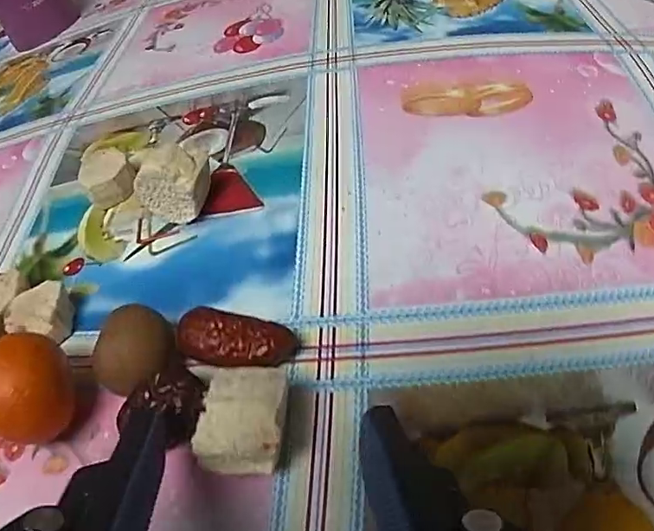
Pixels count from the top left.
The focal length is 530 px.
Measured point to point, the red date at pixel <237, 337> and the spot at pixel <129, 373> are 3.1 centimeters apart.
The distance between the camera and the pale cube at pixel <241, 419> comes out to 11.4 centimeters.
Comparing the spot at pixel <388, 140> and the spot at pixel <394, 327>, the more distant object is the spot at pixel <388, 140>.
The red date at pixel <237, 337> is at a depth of 13.8 centimeters.
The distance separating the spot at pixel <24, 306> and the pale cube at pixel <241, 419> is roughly 9.9 centimeters.
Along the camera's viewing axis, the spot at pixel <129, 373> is 13.2 centimeters out.
